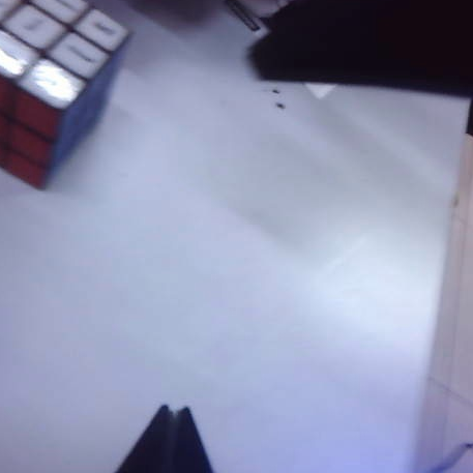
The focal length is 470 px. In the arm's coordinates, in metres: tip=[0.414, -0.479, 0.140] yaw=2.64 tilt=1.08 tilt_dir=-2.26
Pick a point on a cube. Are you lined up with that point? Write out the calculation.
Cube: pixel (19, 59)
Going straight down, the gripper lands at: (100, 456)
Gap right in the picture ≈ -0.055 m
Gap up in the picture ≈ 0.117 m
Picture right, in the arm's axes = (cos(yaw), sin(yaw)) = (cos(2.64), sin(2.64)) = (-0.877, 0.481)
Picture up, in the arm's axes = (-sin(yaw), cos(yaw)) = (-0.481, -0.877)
Move = gap right · picture right + gap up · picture up = -0.055 · (-0.877, 0.481) + 0.117 · (-0.481, -0.877) = (-0.008, -0.129) m
Target = tip + move = (0.414, -0.479) + (-0.008, -0.129) = (0.406, -0.608) m
Distance to move = √((-0.008)² + (-0.129)²) = 0.129 m
Lined up (within 0.02 m)? 0.129 ≥ 0.02, so no
